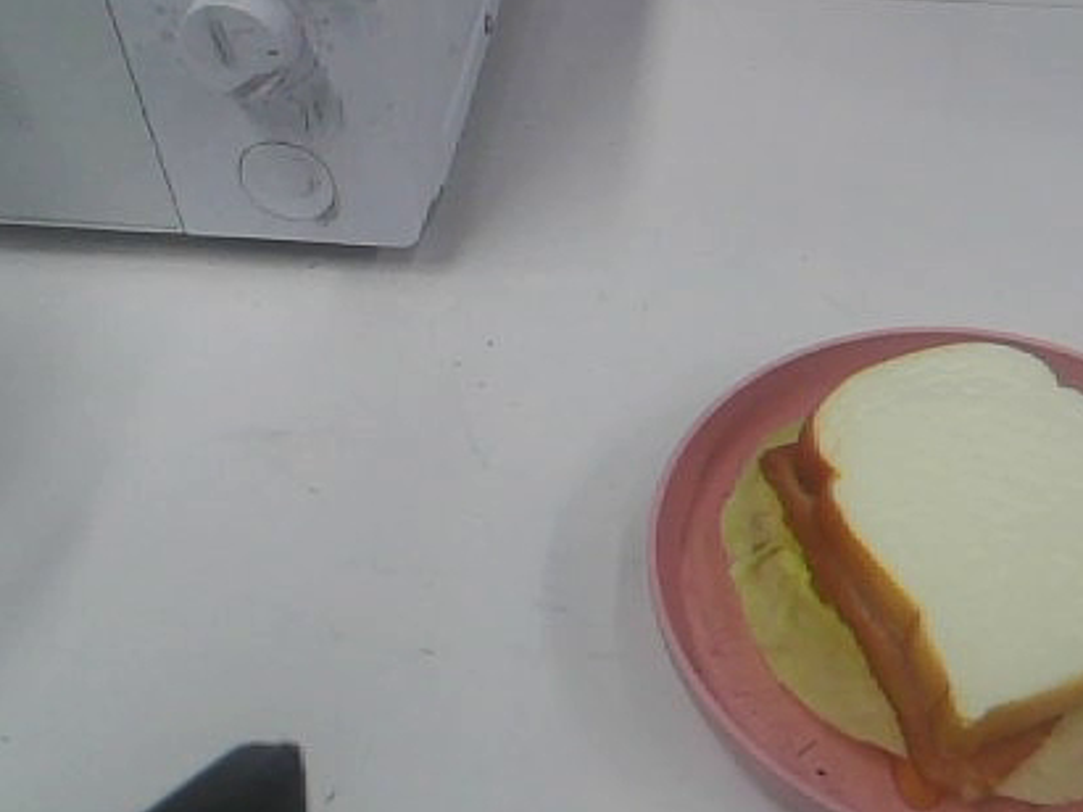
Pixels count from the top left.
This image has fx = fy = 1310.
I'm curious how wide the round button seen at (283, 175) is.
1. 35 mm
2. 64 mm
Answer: 1
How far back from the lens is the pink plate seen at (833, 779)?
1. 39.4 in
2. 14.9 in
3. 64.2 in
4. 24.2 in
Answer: 2
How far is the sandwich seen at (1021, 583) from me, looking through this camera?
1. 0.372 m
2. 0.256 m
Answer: 1
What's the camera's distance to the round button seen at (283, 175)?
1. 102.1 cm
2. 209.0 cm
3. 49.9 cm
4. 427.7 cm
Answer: 3
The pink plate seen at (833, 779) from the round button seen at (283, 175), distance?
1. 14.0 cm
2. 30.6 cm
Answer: 2
